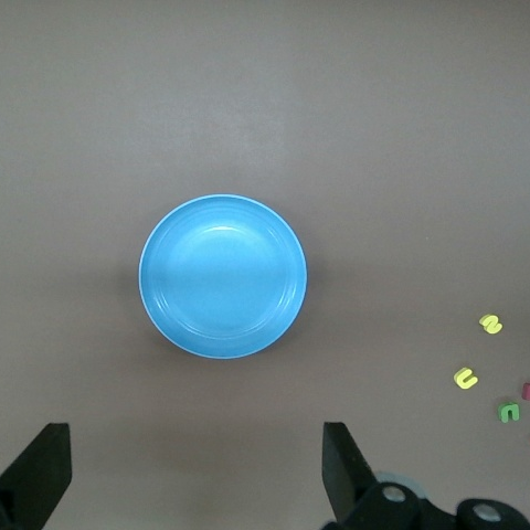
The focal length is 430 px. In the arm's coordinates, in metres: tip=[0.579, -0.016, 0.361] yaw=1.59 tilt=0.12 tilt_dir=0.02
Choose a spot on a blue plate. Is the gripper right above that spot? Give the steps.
Blue plate: at (223, 275)
Going straight down, the gripper lands at: (216, 259)
Gap right in the picture ≈ 0.008 m
Gap up in the picture ≈ -0.020 m
Picture right, in the arm's axes = (cos(yaw), sin(yaw)) = (cos(1.59), sin(1.59)) = (-0.019, 1.000)
Picture up, in the arm's axes = (-sin(yaw), cos(yaw)) = (-1.000, -0.019)
Move = gap right · picture right + gap up · picture up = 0.008 · (-0.019, 1.000) + (-0.020) · (-1.000, -0.019) = (0.020, 0.008) m
New position = tip + move = (0.579, -0.016) + (0.020, 0.008) = (0.599, -0.008) m
Distance to move = √(0.020² + 0.008²) = 0.022 m
Lined up (within 0.02 m)? 0.022 ≥ 0.02, so no
